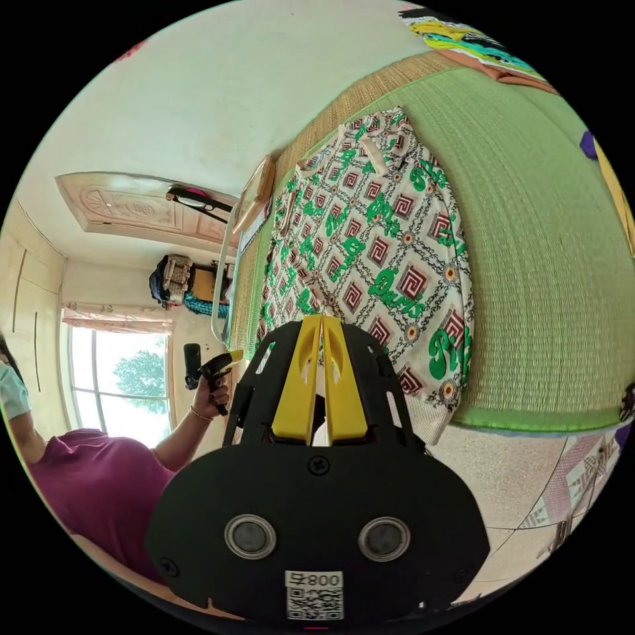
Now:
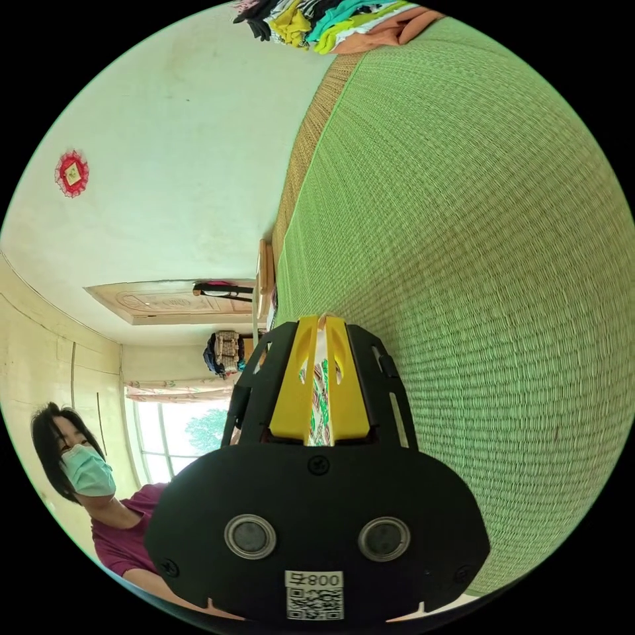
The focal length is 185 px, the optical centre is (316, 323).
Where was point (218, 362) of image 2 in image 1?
[165, 287]
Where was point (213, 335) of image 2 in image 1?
[166, 257]
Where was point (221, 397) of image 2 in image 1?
[159, 330]
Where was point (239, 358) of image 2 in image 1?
[187, 288]
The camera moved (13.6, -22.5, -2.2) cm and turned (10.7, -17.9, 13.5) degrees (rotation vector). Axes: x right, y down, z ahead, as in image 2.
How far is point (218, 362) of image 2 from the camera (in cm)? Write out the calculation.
Match in image 1: (165, 287)
Lens distortion: too large to triangulate
Depth ≈ 233.3 cm
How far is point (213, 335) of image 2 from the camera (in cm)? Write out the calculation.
Match in image 1: (166, 257)
Lens distortion: too large to triangulate
Depth ≈ 245.5 cm
